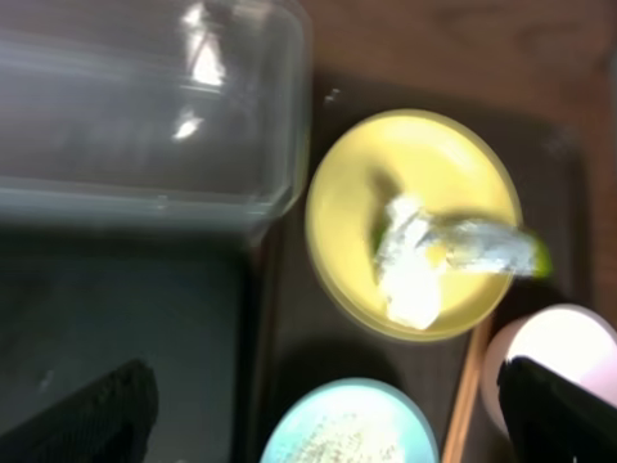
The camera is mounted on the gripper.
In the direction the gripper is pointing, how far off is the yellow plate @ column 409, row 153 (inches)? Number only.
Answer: 11
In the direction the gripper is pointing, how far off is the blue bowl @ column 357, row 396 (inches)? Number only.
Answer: 6
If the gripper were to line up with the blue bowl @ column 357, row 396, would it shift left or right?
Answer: right
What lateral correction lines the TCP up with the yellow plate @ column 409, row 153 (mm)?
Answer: 72 right
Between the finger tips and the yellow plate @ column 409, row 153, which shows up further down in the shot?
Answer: the finger tips
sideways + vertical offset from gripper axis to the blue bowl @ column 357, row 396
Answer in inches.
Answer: 1 right, 7 down
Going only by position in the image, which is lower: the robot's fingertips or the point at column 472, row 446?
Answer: the point at column 472, row 446
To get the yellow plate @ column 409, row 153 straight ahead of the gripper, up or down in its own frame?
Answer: down
